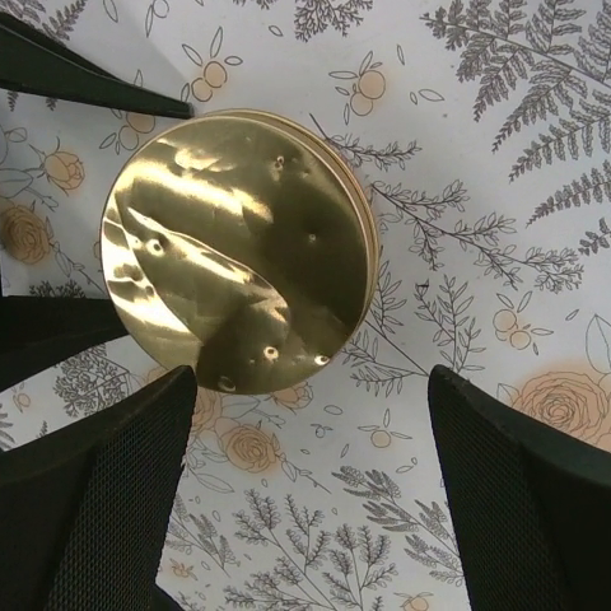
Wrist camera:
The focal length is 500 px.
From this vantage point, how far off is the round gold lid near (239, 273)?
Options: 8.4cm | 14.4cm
14.4cm

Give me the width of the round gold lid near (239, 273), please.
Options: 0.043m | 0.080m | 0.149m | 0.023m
0.080m

